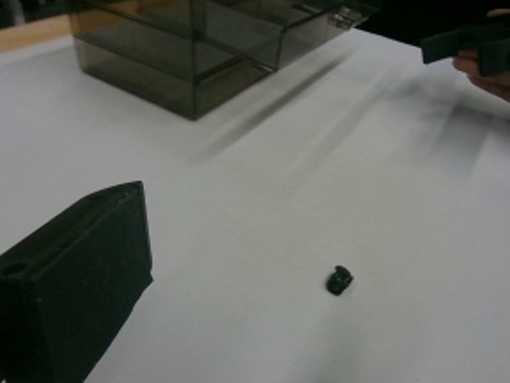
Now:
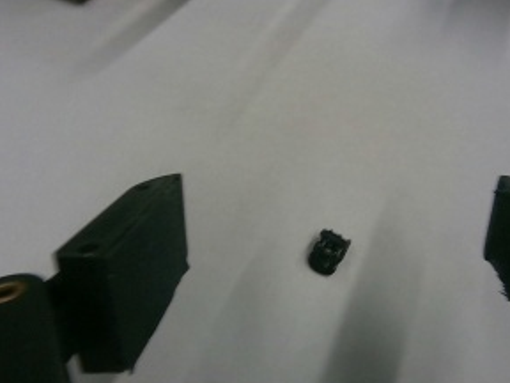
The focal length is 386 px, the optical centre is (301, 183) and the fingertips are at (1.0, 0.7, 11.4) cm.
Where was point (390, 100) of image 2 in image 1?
[389, 197]
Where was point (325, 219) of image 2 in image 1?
[340, 260]
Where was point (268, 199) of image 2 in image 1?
[304, 246]
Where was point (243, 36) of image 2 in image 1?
[294, 149]
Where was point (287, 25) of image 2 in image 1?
[323, 144]
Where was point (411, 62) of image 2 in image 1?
[404, 175]
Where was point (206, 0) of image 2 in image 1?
[271, 124]
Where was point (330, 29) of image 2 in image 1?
[352, 149]
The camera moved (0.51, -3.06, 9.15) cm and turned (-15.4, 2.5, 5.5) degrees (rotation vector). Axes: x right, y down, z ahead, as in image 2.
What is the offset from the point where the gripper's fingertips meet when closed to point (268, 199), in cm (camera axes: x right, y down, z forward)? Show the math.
Match in image 1: (304, 246)
Lens distortion: small
Corrected for the turn = (304, 246) rotated by (15.4, -2.5, -5.5) degrees = (288, 142)
Parallax in y = 142 - 199 = -57 px
Pixels from centre = 142 - 183 = -41 px
Depth = (focal length * move down - pixels from centre * move ahead) / parallax = (386 * (-3.06) - (-41) * 9.15) / (-57) = (-1181.16 - (-375.15)) / (-57) = -806.01 / (-57) = 14.1 cm
Right of the camera = (x - centre x) * depth / focal length = (268 - 301) * 14.1 / 386 = -1.2 cm
Down from the camera = (y - centre y) * depth / focal length = (199 - 183) * 14.1 / 386 = 0.6 cm
From the fingertips = (right, down, depth) - fingertips = (-1.2, 0.6, 14.1) - (1.0, 0.7, 11.4) = (-2.2, -0.1, 2.7) cm
Between the fingers? no
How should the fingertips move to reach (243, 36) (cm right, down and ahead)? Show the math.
Match in image 1: (294, 149)
Lens distortion: small
Corrected for the turn = (294, 149) rotated by (15.4, -2.5, -5.5) degrees = (267, 41)
Parallax in x = 267 - 243 = 24 px
Pixels from centre = 267 - 301 = -34 px
Depth = (focal length * move right - pixels from centre * move ahead) / parallax = (386 * 0.51 - (-34) * 9.15) / 24 = (196.86 - (-311.1)) / 24 = 507.96 / 24 = 21.2 cm
Right of the camera = (x - centre x) * depth / focal length = (243 - 301) * 21.2 / 386 = -3.2 cm
Down from the camera = (y - centre y) * depth / focal length = (36 - 183) * 21.2 / 386 = -8.1 cm
From the fingertips = (right, down, depth) - fingertips = (-3.2, -8.1, 21.2) - (1.0, 0.7, 11.4) = (-4.2, -8.8, 9.8) cm
Between the fingers? no
